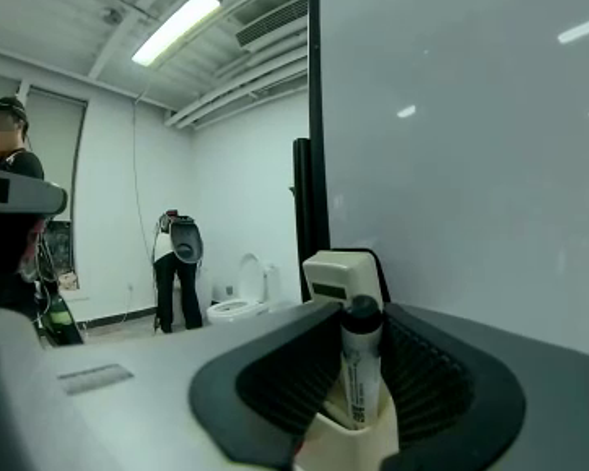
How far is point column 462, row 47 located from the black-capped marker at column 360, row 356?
I get 8.3 inches.
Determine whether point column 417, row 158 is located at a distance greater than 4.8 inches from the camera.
Yes.
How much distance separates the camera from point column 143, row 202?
The depth is 123.8 inches.
